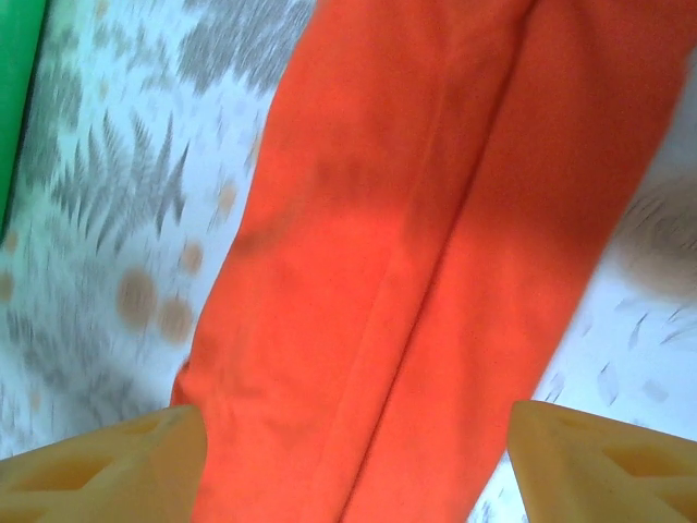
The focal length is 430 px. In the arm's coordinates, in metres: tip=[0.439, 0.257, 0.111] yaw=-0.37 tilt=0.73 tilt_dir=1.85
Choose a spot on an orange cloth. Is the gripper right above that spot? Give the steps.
Orange cloth: pixel (459, 147)
Going straight down, the gripper lands at: (460, 373)
Offset right in the picture ≈ 0.005 m
Offset up in the picture ≈ 0.091 m
Picture right, in the arm's axes = (cos(yaw), sin(yaw)) = (cos(-0.37), sin(-0.37)) = (0.932, -0.362)
Picture up, in the arm's axes = (-sin(yaw), cos(yaw)) = (0.362, 0.932)
Move = offset right · picture right + offset up · picture up = 0.005 · (0.932, -0.362) + 0.091 · (0.362, 0.932) = (0.038, 0.083) m
New position = tip + move = (0.439, 0.257) + (0.038, 0.083) = (0.477, 0.340) m
Length of the move = √(0.038² + 0.083²) = 0.091 m
Lined up (within 0.02 m)? 0.091 ≥ 0.02, so no
